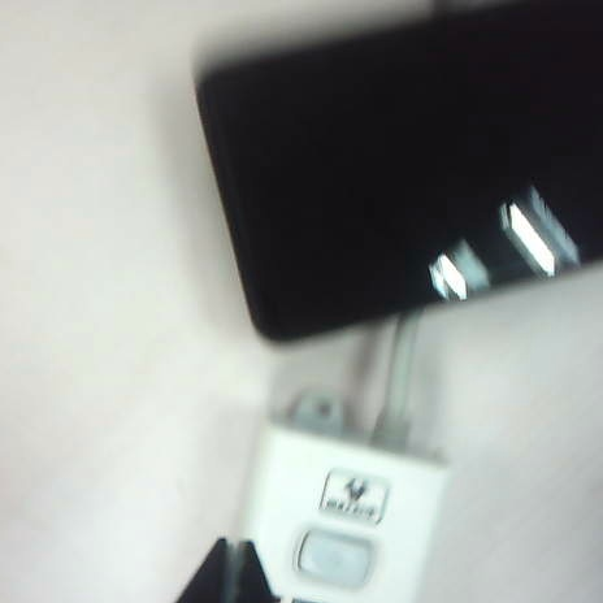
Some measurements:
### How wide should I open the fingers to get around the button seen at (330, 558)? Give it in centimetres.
1.4 centimetres

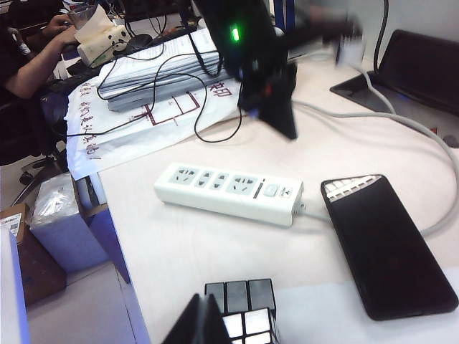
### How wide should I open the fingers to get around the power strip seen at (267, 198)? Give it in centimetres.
5.9 centimetres

